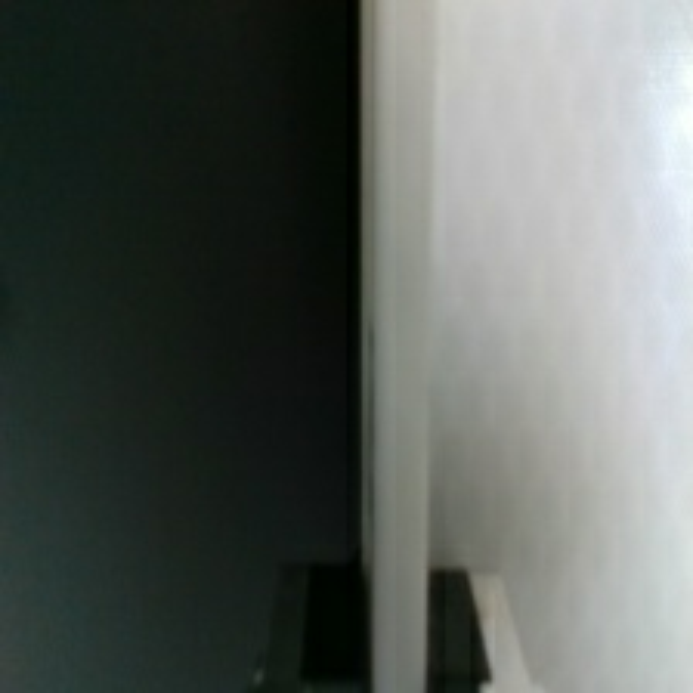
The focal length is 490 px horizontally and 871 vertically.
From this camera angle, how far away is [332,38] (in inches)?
3.73

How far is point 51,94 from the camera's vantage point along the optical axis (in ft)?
0.33

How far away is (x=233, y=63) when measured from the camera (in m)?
0.10

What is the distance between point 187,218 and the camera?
0.332 feet

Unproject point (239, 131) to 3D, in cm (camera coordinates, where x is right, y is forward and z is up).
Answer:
(-2.2, 9.8, 2.4)

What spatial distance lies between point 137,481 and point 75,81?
49mm

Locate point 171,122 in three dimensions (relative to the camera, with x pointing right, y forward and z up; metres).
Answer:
(-0.036, 0.099, 0.025)

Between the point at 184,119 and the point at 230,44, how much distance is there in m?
0.01

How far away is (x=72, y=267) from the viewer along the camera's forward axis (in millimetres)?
104

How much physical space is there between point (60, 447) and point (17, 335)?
1.6 cm

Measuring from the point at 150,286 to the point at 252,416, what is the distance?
0.03 metres

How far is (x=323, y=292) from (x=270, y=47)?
0.095 ft

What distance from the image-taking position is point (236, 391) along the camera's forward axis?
106 millimetres

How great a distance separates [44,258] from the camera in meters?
0.10

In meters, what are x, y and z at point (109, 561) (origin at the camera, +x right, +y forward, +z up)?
(-0.056, 0.114, -0.029)

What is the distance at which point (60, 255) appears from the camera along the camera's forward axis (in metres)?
0.10

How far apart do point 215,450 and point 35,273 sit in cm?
4.3

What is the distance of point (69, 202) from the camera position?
102mm
